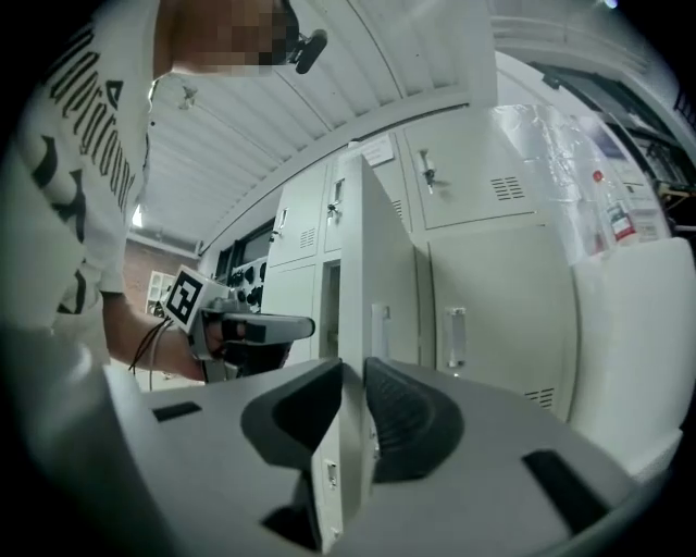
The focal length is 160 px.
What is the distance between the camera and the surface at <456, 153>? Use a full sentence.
From where the picture was taken, the surface at <456, 153> is about 33.4cm away.
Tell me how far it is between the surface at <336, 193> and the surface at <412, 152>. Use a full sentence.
Between the surface at <336, 193> and the surface at <412, 152>, the distance is 27.4cm.
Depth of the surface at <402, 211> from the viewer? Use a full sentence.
The camera sees the surface at <402, 211> at a depth of 38.1cm.
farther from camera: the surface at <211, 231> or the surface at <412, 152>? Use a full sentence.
Of the surface at <211, 231> and the surface at <412, 152>, the camera is farther from the surface at <211, 231>.
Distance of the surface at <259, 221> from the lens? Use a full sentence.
The camera's distance to the surface at <259, 221> comes out to 237.1cm.
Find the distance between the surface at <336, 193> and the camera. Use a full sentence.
The picture puts the surface at <336, 193> at a depth of 52.3cm.
